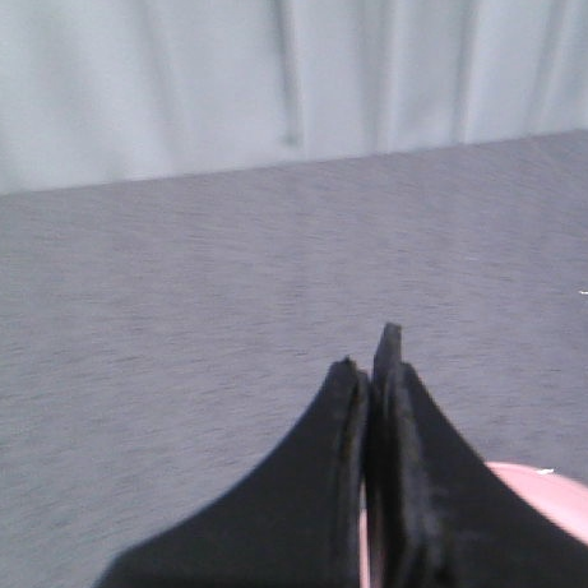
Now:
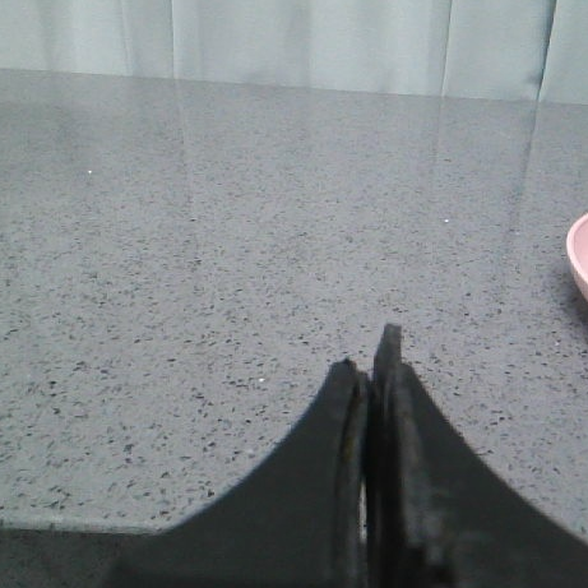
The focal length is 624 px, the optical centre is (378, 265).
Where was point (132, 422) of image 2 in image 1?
out of view
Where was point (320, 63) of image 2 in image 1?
[35, 170]
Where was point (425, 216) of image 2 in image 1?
hidden
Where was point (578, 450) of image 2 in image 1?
out of view
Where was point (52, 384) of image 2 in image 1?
out of view
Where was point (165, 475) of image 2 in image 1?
out of view
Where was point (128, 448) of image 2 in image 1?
out of view
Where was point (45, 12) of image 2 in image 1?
out of view
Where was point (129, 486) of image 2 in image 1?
out of view
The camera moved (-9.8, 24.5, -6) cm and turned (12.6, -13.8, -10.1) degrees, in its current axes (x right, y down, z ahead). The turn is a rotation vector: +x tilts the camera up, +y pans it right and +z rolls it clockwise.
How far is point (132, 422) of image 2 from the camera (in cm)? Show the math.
In image 1: out of view, so can't triangulate
Estimated depth ≈ 21.7 cm
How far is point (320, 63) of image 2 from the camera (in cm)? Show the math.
In image 1: (35, 170)
Lens distortion: small
Corrected for the turn = (35, 170) rotated by (-12.6, 13.8, 10.1) degrees = (222, 270)
Parallax in y = 270 - 63 = 207 px
Pixels from centre = 270 - 265 = 5 px
Depth = (focal length · move down - pixels from centre · move ahead) / parallax = (624 · 24.5 - 5 · (-6)) / 207 = (15288 - (-30)) / 207 = 15318 / 207 = 74.0 cm
